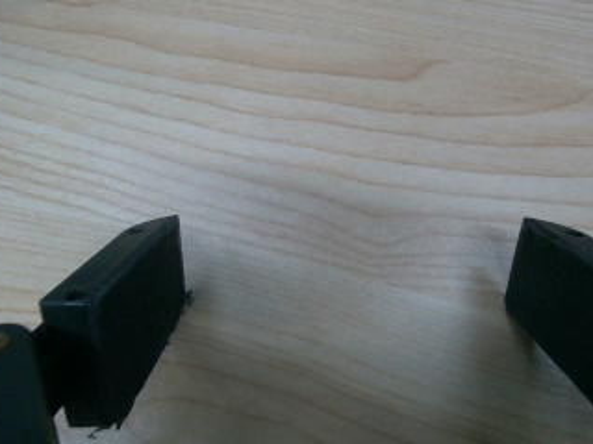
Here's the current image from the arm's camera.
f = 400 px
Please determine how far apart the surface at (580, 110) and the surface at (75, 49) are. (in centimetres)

About 17.5 centimetres, straight-line.

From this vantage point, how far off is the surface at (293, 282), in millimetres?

Its depth is about 104 millimetres.

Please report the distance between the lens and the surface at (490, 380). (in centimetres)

Its depth is about 9.1 centimetres.

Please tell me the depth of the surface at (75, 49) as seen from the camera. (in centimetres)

About 14.7 centimetres.

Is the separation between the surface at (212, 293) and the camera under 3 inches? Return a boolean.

False

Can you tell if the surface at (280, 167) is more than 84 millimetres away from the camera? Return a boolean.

True

